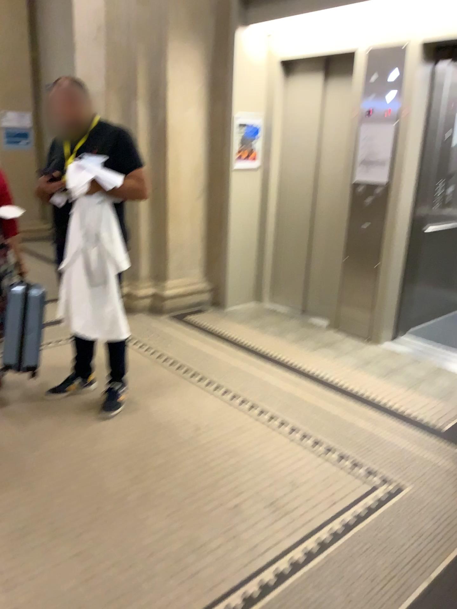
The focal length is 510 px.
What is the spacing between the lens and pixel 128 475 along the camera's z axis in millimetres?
2367

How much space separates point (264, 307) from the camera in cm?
494

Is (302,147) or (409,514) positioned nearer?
(409,514)

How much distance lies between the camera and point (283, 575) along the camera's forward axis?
72.8 inches

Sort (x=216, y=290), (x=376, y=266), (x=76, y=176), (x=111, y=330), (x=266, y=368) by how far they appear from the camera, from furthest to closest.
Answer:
(x=216, y=290) → (x=376, y=266) → (x=266, y=368) → (x=111, y=330) → (x=76, y=176)

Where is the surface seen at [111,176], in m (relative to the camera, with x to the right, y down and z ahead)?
(-0.59, -0.64, 2.56)

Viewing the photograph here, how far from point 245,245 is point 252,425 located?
229 centimetres

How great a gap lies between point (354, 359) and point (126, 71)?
2.96 meters

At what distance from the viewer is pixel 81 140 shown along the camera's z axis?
2592 mm

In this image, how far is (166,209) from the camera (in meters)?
4.45

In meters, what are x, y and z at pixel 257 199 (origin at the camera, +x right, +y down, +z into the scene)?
(0.25, -0.95, 4.69)

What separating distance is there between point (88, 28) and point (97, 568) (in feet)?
13.4

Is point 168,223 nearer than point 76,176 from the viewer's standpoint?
No

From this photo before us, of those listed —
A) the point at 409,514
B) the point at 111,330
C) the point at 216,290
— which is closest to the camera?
the point at 409,514

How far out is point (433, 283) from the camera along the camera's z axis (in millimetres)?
4344

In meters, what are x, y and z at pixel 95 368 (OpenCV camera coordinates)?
(-0.91, 0.45, 3.44)

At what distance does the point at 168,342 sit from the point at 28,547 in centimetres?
220

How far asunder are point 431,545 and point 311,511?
0.48 metres

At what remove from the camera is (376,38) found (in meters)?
3.63

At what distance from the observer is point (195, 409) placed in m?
3.00

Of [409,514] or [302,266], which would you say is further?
[302,266]

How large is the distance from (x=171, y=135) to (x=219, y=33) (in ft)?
3.07

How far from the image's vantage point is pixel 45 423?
2768 mm
